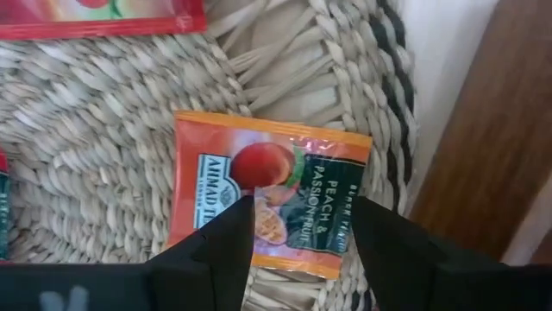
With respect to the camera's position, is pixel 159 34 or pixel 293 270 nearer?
pixel 159 34

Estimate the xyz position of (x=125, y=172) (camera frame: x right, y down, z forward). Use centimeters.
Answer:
(-6.3, 0.6, 11.6)

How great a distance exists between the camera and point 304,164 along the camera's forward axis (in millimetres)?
111

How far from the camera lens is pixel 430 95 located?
4.46 inches

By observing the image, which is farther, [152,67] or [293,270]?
[293,270]

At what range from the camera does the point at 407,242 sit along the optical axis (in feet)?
0.225

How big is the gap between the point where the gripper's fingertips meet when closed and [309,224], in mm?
14

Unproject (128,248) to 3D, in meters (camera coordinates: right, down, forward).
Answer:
(-0.068, 0.041, 0.126)

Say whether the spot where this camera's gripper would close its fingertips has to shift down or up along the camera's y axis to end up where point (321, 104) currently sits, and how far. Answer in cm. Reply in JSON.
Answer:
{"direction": "up", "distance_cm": 3.9}

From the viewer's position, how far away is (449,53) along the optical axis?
10.9 centimetres

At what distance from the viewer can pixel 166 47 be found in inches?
3.99

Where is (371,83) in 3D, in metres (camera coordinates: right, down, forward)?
(0.036, -0.028, 0.107)

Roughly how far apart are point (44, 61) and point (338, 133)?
0.112 m

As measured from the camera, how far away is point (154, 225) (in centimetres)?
12.3

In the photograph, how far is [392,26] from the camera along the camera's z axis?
10.2 centimetres

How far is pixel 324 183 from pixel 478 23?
0.084 m

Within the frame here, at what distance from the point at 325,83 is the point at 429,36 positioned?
0.044m

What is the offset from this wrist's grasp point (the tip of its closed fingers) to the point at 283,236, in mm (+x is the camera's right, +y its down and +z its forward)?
(-8, 15, 11)

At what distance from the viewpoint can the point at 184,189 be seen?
4.39 inches

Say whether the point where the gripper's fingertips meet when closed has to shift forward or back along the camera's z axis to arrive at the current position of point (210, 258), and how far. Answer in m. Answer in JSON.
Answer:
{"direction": "back", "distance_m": 0.048}

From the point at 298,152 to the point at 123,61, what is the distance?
73mm

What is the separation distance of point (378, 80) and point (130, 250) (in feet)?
0.422

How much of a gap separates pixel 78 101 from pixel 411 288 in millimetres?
127

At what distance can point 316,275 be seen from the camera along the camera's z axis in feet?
0.419
